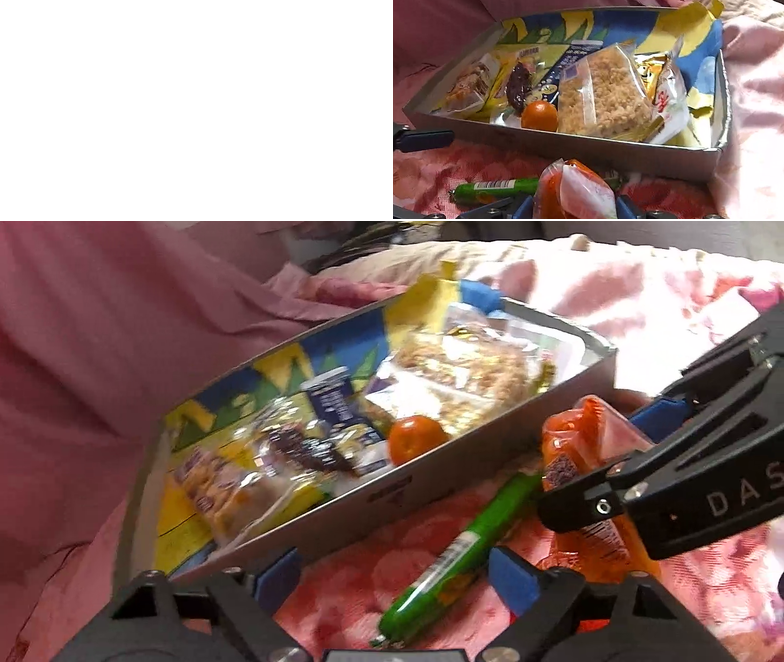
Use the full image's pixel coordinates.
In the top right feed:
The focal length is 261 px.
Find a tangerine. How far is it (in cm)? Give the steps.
Pixel: (539, 117)
Opposite edges: (521, 113), (557, 117)
Apparent span = sqrt((557 - 521)**2 + (117 - 113)**2) = 36 px
Physical span ~ 3.0 cm
Distance from the camera = focal length * physical span / apparent span = 261 * 3.0 / 36 = 21.8 cm
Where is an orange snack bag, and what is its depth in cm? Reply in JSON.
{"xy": [571, 205], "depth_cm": 11.9}
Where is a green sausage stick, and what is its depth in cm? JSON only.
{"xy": [499, 188], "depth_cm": 19.3}
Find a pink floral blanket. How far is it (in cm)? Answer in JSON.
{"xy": [780, 115], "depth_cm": 18.3}
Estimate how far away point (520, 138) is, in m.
0.208
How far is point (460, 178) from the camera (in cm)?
22.0
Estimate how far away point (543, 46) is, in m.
0.367
